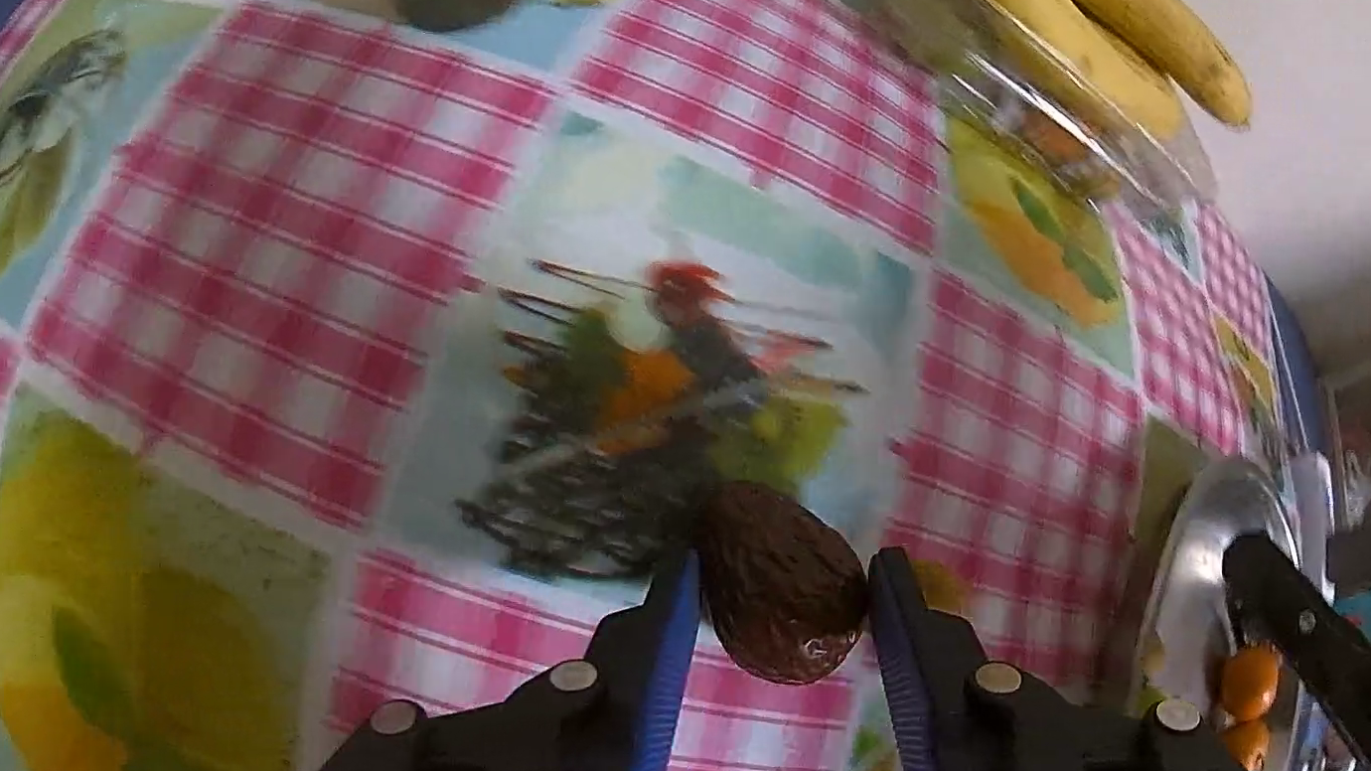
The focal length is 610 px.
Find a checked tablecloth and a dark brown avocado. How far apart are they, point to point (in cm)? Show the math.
Checked tablecloth: pixel (301, 197), depth ≈ 11.0 cm
Dark brown avocado: pixel (780, 584), depth ≈ 11.5 cm
Gap in the image plane ≈ 14.5 cm
Depth gap = 11.5 - 11.0 = 0.5 cm
Total distance = √(gap in the image plane² + depth gap²) = √(14.5² + 0.5²) = 14.5 cm
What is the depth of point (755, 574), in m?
0.116
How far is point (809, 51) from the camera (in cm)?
19.7
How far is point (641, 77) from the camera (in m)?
0.160
